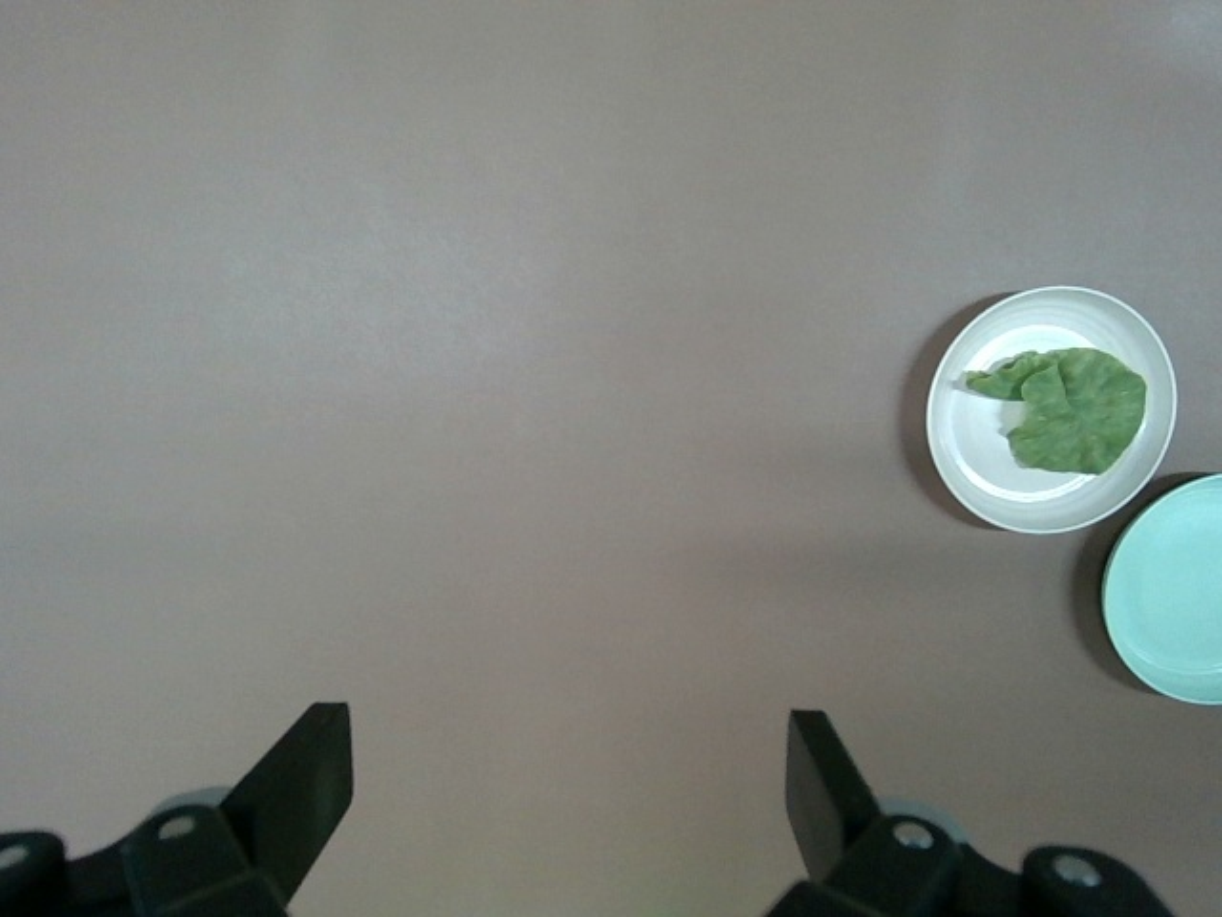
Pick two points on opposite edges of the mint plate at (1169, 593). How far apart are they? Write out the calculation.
Real size ~ 17.2 cm
Opposite edges: (1160, 495), (1160, 694)
Apparent size = 694 - 495 = 199 px
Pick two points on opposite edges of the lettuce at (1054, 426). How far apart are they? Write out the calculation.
Real size ~ 9.9 cm
Opposite edges: (1054, 350), (1054, 470)
Apparent size = 470 - 350 = 120 px
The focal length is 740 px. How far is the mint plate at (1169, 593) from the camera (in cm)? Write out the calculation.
Depth = focal length * real size / apparent size = 740 * 17.2 / 199 = 64.0 cm
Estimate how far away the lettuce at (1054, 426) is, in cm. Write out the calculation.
Depth = focal length * real size / apparent size = 740 * 9.9 / 120 = 61.0 cm
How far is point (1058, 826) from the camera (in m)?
0.663
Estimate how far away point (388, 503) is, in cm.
62.9
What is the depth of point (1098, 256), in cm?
59.3
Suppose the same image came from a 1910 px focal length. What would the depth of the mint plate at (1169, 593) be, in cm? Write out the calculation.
Depth = focal length * real size / apparent size = 1910 * 17.2 / 199 = 165.1 cm
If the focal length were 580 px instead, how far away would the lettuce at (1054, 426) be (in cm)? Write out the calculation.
Depth = focal length * real size / apparent size = 580 * 9.9 / 120 = 47.9 cm
